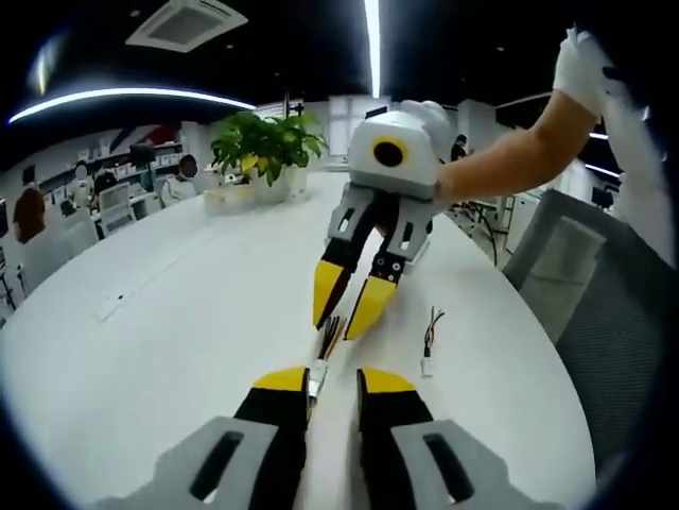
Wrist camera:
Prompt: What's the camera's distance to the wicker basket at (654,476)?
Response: This photo doesn't show any wicker basket.

Prompt: Who's closer to the camera, the white table at (191,319) or the point at (433,393)?
Response: Should be the point at (433,393).

Prompt: What depth would a depth sensor at the camera report for the point at (242,214)?
Response: About 59.4 centimetres from the camera.

Prompt: Can you tell how far the point at (163,313) is from the camera?
Response: The camera is 20.6 centimetres from the point at (163,313).

